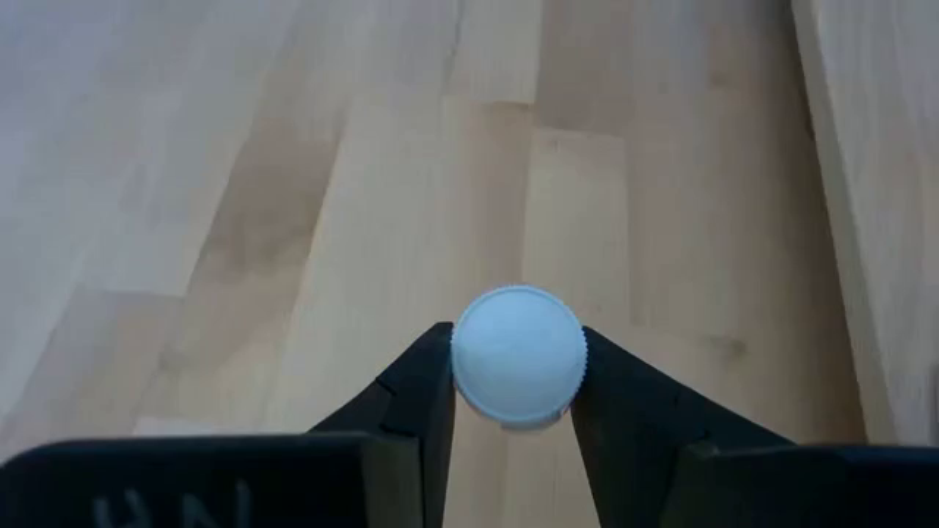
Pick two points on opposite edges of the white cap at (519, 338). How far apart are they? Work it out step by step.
Physical size ≈ 2.8 cm
Opposite edges: (519, 286), (519, 427)
Apparent size = 427 - 286 = 141 px
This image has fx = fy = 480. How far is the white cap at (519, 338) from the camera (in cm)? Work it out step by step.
Distance from the camera = focal length · physical size / apparent size = 480 · 2.8 / 141 = 9.5 cm
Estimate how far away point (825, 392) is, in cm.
18.6
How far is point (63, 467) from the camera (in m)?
0.04
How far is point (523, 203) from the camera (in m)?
0.22
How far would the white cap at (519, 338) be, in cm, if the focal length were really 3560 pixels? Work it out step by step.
Distance from the camera = focal length · physical size / apparent size = 3560 · 2.8 / 141 = 70.7 cm
